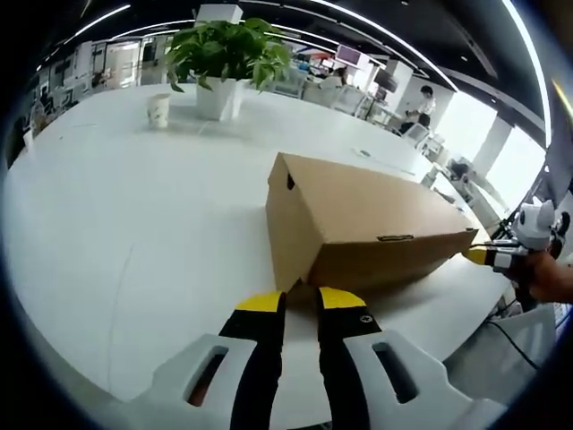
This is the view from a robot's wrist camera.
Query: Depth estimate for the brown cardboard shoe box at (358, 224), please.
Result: 12.4 cm
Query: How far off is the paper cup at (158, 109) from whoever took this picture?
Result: 32.4 cm
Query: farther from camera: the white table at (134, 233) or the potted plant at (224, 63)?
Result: The potted plant
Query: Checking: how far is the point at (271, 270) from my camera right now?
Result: 21.0 cm
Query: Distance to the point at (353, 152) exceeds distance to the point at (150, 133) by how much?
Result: 20.9 cm
